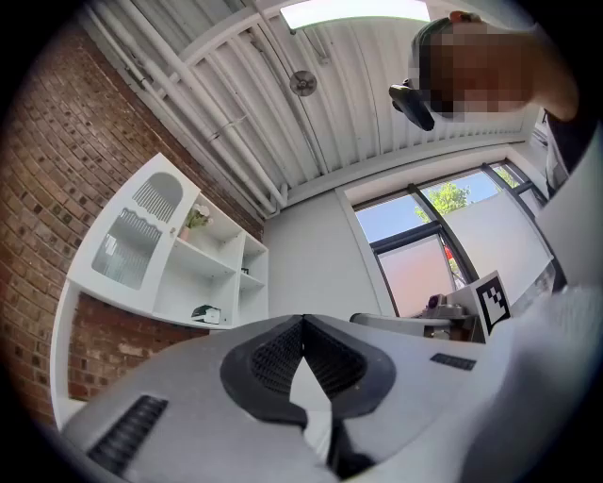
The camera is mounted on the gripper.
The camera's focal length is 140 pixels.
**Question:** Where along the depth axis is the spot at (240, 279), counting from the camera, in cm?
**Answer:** 94.7

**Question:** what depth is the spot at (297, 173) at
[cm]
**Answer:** 193.5

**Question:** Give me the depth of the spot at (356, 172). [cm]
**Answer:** 173.9

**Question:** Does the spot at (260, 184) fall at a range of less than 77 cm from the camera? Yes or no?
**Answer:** No.

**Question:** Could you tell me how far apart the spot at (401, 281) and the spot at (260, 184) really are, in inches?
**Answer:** 79.6

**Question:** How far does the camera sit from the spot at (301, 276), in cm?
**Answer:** 143.1

